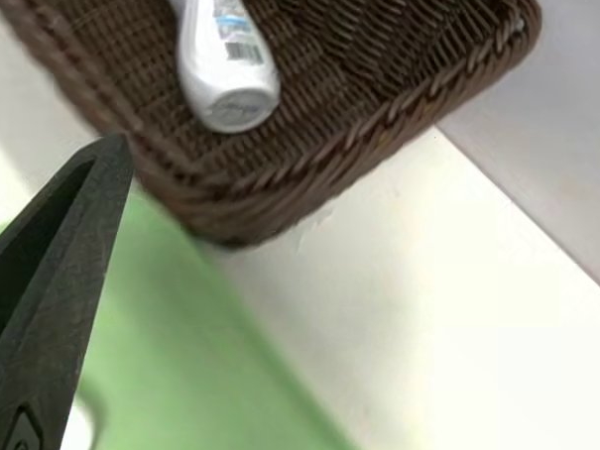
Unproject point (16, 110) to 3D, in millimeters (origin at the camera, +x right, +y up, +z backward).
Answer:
(-147, 60, -331)

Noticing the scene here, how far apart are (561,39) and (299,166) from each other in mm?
163

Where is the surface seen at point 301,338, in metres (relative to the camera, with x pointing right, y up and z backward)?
(0.001, -0.051, -0.295)

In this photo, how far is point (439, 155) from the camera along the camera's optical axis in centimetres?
37.5

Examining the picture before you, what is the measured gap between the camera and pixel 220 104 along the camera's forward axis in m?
0.305

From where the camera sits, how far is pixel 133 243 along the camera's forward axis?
0.988 ft

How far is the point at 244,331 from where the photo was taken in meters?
0.286

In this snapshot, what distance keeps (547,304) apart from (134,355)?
20.6 centimetres

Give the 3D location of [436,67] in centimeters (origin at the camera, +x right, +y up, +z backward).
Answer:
(7.1, 8.2, -32.8)

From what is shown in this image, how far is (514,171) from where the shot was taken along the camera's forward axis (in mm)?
356

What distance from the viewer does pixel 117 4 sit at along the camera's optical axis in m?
0.362

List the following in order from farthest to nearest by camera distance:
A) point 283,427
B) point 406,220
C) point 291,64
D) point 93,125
point 291,64
point 406,220
point 283,427
point 93,125

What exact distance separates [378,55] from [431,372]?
6.84 inches

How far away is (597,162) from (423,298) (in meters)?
0.109

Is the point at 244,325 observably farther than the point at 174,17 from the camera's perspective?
No

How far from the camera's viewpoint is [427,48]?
1.076 feet

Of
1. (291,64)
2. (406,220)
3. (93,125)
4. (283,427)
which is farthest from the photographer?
(291,64)

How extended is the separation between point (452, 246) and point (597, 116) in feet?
0.316

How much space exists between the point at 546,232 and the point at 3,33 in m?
0.325

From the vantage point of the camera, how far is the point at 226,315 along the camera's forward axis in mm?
290

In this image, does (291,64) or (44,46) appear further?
(291,64)

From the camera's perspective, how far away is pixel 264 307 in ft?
0.982

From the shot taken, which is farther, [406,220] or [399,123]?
[406,220]
